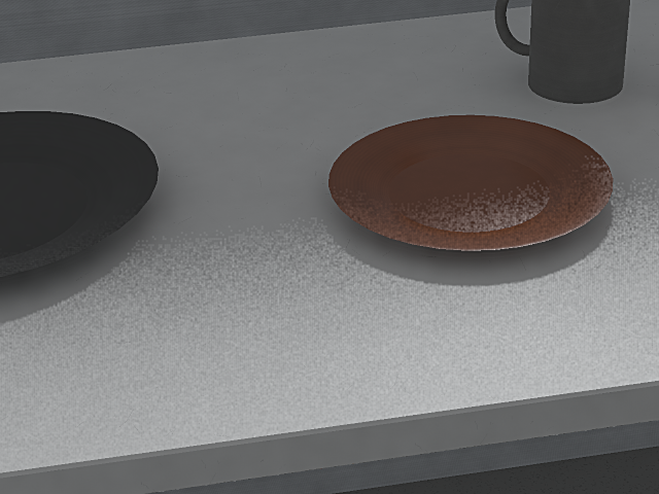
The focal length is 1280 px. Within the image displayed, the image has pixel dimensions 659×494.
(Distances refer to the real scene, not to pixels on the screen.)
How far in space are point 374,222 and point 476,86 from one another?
26.5cm

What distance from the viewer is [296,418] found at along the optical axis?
731mm

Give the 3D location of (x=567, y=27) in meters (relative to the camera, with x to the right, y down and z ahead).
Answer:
(0.192, -0.177, 1.034)

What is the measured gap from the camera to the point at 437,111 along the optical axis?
1065 millimetres

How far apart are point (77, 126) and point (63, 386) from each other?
0.321 meters

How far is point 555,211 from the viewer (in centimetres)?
90.0

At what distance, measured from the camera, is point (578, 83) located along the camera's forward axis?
1.057m

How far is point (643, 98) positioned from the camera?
1070 millimetres

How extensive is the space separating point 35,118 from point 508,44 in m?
0.407

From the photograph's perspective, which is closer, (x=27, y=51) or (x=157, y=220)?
(x=157, y=220)

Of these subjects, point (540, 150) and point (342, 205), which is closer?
point (342, 205)

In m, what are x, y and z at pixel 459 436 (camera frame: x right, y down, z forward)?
(0.075, 0.110, 0.742)

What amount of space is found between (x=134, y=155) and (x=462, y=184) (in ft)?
0.823

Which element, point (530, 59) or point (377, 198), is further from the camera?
point (530, 59)

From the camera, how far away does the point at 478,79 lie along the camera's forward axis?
111.5cm

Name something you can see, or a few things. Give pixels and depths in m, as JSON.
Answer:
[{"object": "plate", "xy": [0, 195], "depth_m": 0.965}]

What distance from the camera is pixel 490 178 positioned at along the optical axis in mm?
955

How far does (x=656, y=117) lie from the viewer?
1.038 m
